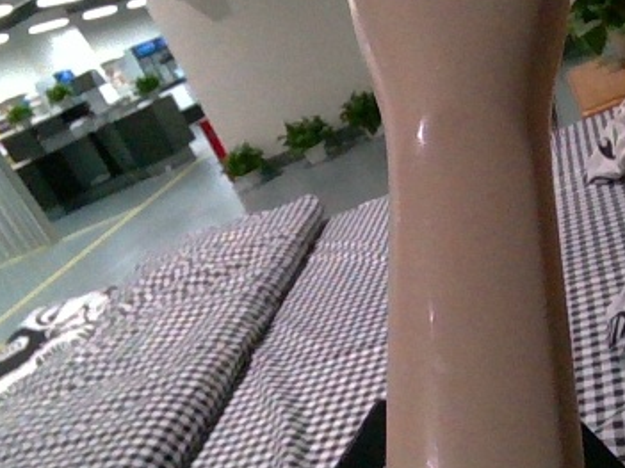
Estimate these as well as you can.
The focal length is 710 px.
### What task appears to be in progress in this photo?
Unclear from this view

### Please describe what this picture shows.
A smooth beige, column-like object stands in the foreground before surfaces covered in black-and-white checkered fabric, with potted plants and an office-like area in the background.

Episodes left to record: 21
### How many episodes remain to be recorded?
There are 21 episodes left to record.

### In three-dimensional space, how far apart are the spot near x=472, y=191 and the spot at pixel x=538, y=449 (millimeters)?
34

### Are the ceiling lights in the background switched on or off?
Switched on

